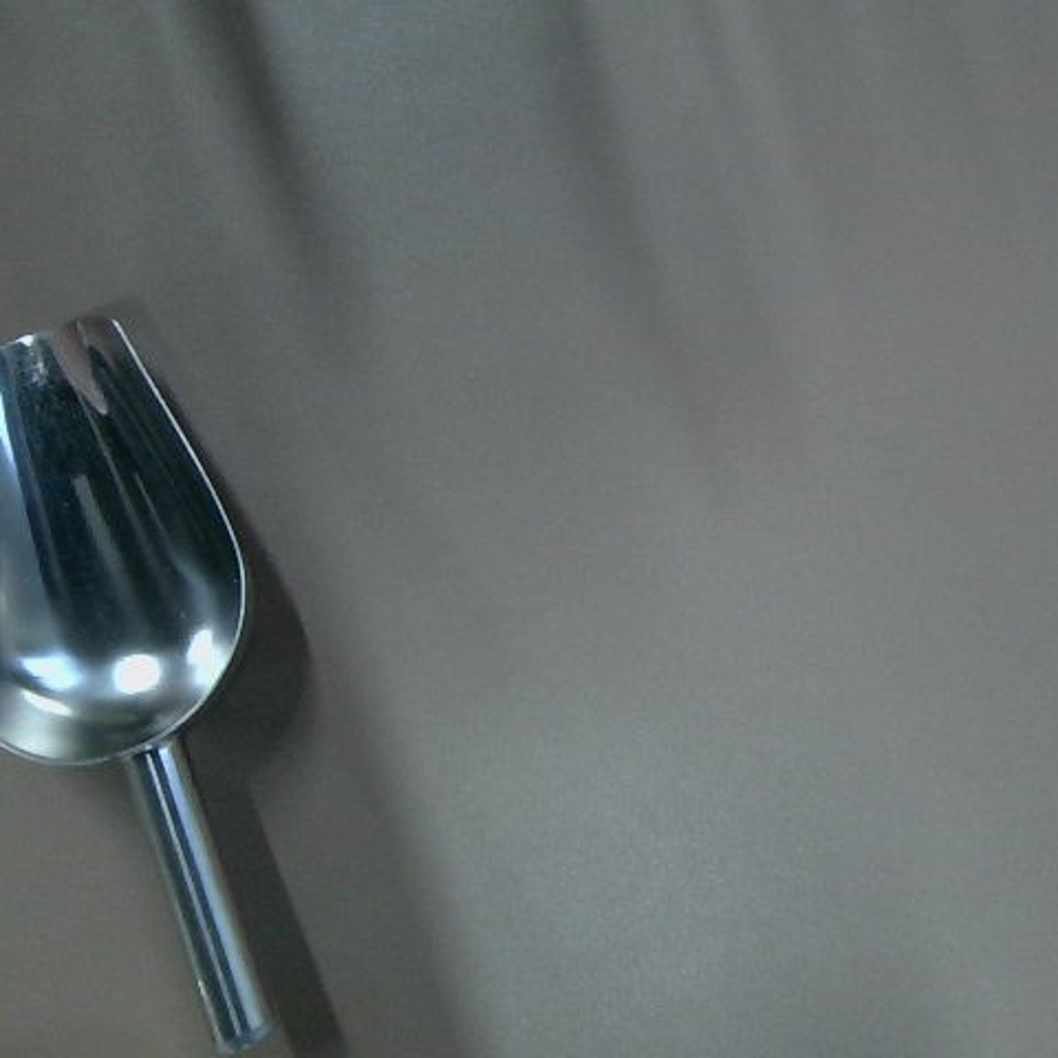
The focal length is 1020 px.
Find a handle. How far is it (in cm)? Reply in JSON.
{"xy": [162, 781], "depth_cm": 31.9}
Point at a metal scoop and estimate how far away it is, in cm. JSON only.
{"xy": [89, 578], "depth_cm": 33.3}
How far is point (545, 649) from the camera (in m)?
0.37
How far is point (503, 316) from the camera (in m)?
0.36
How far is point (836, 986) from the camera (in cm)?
37.9
